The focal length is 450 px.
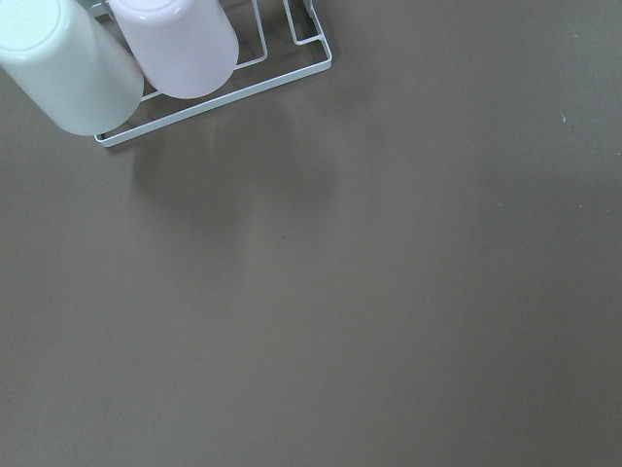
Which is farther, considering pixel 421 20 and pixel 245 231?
pixel 421 20

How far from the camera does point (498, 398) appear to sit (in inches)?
15.43

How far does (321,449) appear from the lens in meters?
0.386

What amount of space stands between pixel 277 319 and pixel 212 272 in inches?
2.83

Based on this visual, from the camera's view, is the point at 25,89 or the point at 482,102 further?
the point at 482,102

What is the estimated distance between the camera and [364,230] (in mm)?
412

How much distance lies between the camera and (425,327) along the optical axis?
40.0 cm

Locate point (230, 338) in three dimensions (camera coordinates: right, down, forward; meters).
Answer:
(-0.071, 0.090, 0.398)

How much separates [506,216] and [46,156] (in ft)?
1.409

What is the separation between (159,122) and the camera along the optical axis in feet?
1.368

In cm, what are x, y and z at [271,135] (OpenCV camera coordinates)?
(-3.7, -9.4, 42.4)

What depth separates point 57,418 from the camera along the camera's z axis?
0.388 meters

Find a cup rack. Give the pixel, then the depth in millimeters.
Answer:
[216,103], 423 millimeters

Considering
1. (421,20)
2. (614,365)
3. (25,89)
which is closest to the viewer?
(25,89)

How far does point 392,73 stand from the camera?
43.3 centimetres

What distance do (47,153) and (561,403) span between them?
0.515 m

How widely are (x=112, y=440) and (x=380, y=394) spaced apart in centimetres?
23.3

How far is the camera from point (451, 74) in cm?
43.3
